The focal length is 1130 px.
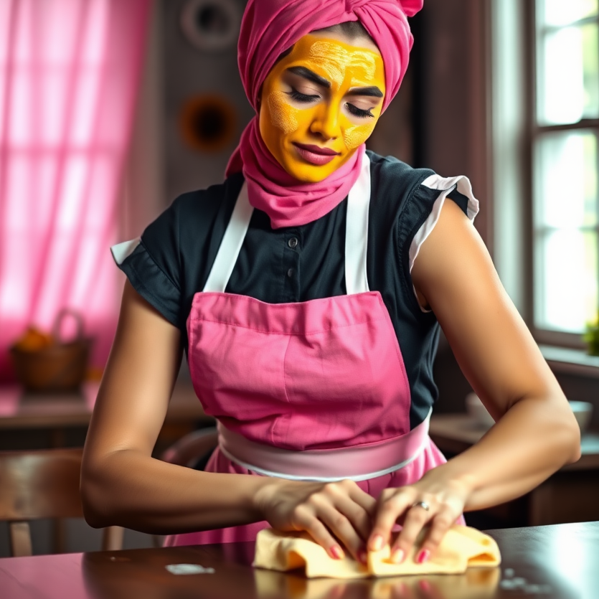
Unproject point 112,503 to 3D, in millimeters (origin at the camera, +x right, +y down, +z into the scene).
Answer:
(-231, 252, 1404)

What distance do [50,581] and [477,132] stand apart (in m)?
2.94

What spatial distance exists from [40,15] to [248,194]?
3517 millimetres

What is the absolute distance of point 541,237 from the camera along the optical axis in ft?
12.2

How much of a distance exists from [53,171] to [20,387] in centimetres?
93

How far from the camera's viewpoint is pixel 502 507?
2820mm

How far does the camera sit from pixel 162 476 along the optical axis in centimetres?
136

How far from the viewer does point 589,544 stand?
1199 millimetres

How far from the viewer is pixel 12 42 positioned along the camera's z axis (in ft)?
15.4

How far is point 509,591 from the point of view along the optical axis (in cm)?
103

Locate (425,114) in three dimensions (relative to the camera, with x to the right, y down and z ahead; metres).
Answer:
(0.47, -0.70, 4.21)

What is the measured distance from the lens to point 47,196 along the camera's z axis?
4.78 m

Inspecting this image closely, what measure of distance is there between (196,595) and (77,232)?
389 centimetres

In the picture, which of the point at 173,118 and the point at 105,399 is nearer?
the point at 105,399

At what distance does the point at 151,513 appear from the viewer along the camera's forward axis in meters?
1.37

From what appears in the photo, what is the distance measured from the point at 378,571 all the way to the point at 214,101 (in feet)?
13.6

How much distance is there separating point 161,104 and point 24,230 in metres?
0.84

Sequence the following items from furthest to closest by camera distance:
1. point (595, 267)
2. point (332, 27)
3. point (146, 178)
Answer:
point (146, 178), point (595, 267), point (332, 27)

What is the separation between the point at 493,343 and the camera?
1399 millimetres

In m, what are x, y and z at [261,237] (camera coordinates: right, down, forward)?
(-0.05, -0.08, 1.53)

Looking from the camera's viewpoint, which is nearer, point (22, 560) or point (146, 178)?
point (22, 560)

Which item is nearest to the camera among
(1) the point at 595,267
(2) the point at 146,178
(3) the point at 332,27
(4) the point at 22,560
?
(4) the point at 22,560

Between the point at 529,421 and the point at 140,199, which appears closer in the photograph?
the point at 529,421
